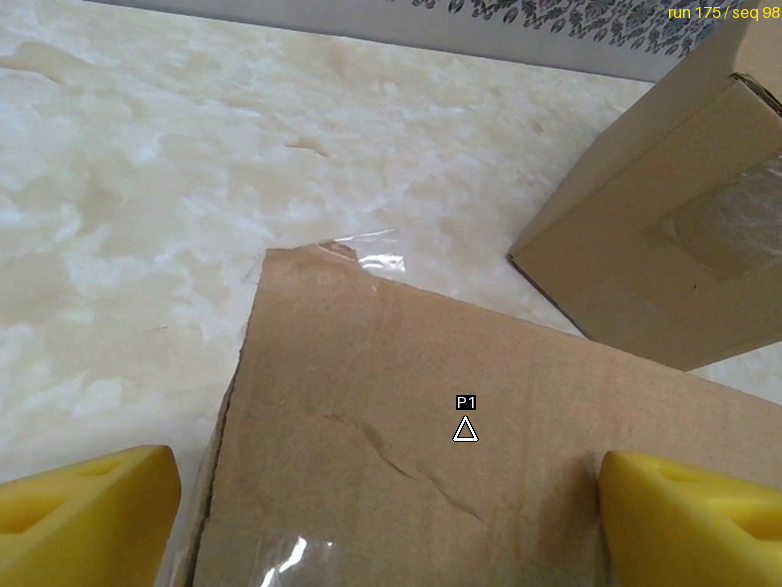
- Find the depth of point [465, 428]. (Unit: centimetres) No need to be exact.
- Roughly 9 cm
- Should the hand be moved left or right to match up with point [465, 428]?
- Right
